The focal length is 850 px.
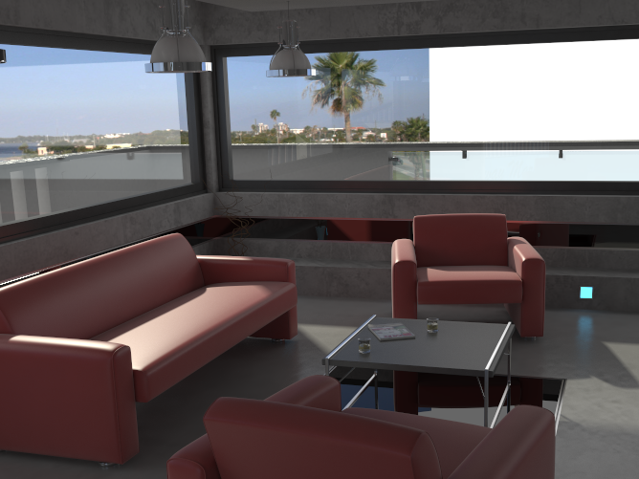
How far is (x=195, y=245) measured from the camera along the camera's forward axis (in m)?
8.61

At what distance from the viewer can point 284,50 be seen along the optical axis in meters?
6.66

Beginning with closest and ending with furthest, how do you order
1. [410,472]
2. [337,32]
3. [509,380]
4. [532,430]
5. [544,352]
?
[410,472]
[532,430]
[509,380]
[544,352]
[337,32]

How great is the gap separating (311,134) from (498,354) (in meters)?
4.35

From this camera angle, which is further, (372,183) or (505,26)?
(372,183)

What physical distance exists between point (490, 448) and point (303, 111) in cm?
614

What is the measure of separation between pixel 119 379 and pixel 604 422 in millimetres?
2776

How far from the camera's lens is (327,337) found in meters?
6.89

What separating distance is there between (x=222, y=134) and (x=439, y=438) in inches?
238

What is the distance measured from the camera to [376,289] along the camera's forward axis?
26.7 ft

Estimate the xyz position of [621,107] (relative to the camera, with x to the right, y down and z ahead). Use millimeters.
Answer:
(2732, -1193, 7659)

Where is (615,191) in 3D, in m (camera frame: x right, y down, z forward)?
(2.71, -0.44, 7.72)

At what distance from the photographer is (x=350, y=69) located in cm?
846

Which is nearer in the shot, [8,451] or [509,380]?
[8,451]

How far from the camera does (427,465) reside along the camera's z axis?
2636 mm

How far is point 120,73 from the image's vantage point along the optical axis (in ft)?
24.8

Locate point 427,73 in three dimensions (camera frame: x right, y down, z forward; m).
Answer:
(1.03, -1.59, 8.20)

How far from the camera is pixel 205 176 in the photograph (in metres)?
8.95

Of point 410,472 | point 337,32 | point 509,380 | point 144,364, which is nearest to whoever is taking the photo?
point 410,472

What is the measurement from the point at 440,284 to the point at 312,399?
118 inches

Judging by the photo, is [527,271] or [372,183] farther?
[372,183]

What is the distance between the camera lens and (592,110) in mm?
7749

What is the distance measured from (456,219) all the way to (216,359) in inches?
95.1
